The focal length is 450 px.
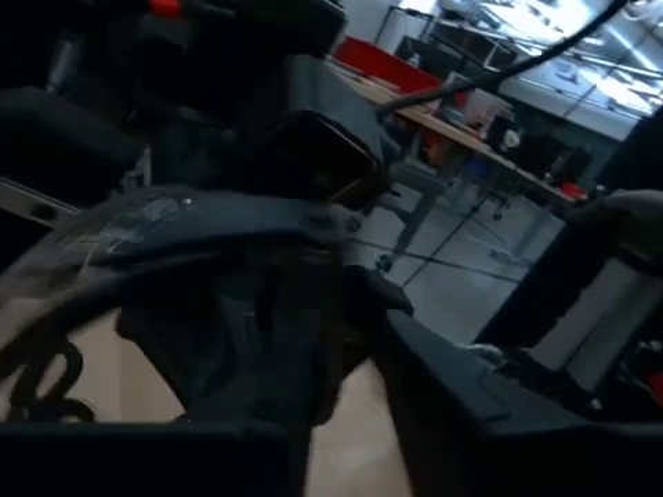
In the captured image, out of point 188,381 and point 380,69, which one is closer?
point 188,381

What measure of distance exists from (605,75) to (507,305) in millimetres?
4596

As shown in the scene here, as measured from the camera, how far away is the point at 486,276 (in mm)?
3820

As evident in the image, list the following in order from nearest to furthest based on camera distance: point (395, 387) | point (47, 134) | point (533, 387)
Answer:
point (395, 387) → point (47, 134) → point (533, 387)

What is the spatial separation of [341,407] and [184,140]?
35.0 cm

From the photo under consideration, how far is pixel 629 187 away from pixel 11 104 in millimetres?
446

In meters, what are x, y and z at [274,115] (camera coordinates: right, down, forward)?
(-0.021, -0.049, 0.164)

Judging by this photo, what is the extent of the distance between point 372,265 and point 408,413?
3037 millimetres

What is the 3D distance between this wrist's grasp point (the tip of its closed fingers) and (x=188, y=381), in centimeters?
6.4

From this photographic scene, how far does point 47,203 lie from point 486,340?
0.42 meters

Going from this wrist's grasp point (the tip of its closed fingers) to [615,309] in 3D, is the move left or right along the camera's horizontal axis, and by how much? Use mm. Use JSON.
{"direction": "right", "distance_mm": 187}

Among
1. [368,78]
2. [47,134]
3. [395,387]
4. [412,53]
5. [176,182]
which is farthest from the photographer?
[412,53]

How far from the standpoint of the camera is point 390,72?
2.76 m

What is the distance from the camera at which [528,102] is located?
4339mm

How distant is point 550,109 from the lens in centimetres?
421.9

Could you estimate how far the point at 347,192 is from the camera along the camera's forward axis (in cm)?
18.5

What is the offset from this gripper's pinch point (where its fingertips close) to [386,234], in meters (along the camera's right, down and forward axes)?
(0.401, -0.128, 3.327)

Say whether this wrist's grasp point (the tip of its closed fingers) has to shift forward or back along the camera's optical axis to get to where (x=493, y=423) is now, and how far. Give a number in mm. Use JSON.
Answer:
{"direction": "back", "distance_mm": 51}

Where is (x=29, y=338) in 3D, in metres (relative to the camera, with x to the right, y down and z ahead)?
(-0.061, 0.018, 0.086)

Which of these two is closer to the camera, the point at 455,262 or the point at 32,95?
the point at 32,95

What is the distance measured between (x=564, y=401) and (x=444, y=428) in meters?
0.32

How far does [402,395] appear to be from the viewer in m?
0.09

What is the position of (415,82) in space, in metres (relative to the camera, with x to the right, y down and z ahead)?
(0.508, -1.025, 2.796)

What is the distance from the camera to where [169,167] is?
18.5 cm

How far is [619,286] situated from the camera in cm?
30.6

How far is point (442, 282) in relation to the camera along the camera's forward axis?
10.806 feet

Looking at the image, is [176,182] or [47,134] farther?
[176,182]
